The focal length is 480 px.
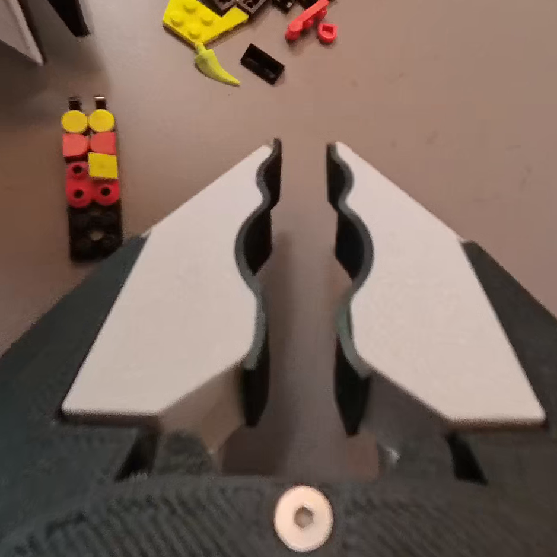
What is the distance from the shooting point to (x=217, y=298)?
8.4 centimetres

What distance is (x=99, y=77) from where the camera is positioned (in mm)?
165

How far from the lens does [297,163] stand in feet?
0.583

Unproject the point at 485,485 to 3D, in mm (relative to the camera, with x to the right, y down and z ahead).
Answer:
(25, 24, 63)

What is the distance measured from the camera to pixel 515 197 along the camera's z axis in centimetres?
19.6

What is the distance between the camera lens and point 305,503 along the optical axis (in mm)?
58

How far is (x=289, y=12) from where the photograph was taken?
0.182m

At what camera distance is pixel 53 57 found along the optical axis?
162 millimetres

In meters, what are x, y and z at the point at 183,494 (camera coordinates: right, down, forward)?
(-0.010, 0.022, 0.058)

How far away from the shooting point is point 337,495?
0.187 feet

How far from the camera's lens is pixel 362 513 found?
5.6 centimetres

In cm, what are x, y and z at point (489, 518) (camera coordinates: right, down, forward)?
(2.2, 2.4, 5.4)
